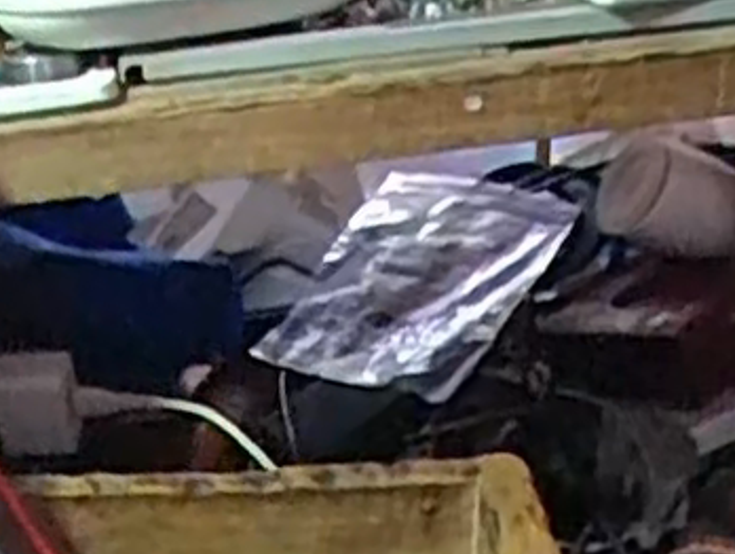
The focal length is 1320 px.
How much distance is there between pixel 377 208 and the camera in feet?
3.034

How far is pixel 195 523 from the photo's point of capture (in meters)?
0.449

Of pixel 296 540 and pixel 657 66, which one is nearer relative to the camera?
pixel 296 540

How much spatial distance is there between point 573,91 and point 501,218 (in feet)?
1.314

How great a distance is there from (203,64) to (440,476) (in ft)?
0.588

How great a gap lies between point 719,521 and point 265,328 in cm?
30.6

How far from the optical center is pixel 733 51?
1.727ft

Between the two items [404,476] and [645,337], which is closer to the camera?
[404,476]

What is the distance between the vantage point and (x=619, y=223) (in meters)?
0.868

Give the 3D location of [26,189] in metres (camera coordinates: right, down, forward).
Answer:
(-0.132, -0.034, 0.504)

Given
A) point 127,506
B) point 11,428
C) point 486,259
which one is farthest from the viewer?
point 486,259

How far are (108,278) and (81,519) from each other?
1.256 feet

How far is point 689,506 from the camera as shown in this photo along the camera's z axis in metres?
0.807

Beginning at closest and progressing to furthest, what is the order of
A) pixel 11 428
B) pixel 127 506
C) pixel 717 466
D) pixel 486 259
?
pixel 127 506
pixel 11 428
pixel 717 466
pixel 486 259

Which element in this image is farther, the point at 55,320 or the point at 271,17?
the point at 55,320

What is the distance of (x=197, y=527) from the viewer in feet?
1.477

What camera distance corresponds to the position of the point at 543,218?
0.912m

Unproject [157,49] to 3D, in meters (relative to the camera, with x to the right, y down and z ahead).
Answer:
(-0.081, -0.088, 0.503)

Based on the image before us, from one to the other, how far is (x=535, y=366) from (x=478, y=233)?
10.2 centimetres

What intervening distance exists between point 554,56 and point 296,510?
0.668ft

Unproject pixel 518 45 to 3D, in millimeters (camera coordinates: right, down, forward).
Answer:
(59, -91, 525)

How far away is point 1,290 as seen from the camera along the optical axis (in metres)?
0.813

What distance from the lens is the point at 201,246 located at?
0.969m
